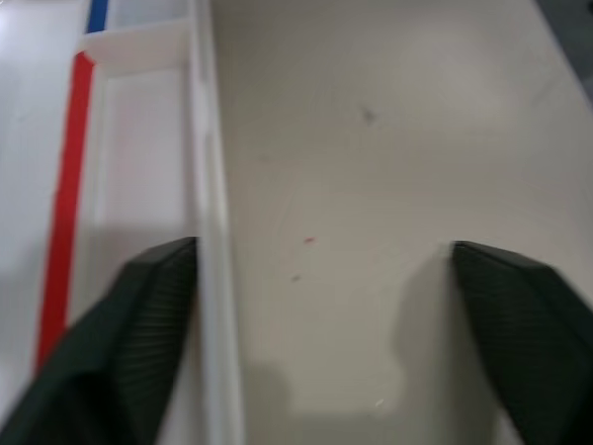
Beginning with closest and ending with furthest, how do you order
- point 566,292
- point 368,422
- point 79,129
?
1. point 566,292
2. point 368,422
3. point 79,129

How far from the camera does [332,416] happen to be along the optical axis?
0.09 meters

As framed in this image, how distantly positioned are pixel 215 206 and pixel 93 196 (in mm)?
40

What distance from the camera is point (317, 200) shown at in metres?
0.12

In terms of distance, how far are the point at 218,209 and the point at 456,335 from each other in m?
0.07

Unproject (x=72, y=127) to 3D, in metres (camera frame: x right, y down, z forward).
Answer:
(-0.069, -0.029, 0.123)

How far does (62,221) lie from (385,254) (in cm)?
8.9

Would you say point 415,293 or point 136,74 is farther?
point 136,74

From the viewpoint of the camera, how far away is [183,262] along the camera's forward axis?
0.274 feet

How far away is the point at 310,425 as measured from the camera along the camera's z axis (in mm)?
92

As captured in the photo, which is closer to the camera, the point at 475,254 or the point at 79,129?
the point at 475,254

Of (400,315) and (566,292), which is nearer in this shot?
(566,292)

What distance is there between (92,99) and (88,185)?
3.4 centimetres

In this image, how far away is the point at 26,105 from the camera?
0.14 m

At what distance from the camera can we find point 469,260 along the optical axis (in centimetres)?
9.0

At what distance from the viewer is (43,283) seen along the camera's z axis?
0.339ft

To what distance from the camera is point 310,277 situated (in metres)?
0.11

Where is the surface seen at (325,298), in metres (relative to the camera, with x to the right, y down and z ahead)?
(0.008, 0.020, 0.105)

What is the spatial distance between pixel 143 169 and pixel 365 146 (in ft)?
0.23

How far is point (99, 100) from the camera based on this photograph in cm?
13.6

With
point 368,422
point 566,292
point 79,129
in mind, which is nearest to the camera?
point 566,292

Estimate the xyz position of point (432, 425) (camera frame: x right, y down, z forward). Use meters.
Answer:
(0.031, 0.047, 0.090)

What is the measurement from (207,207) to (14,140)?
0.08 metres
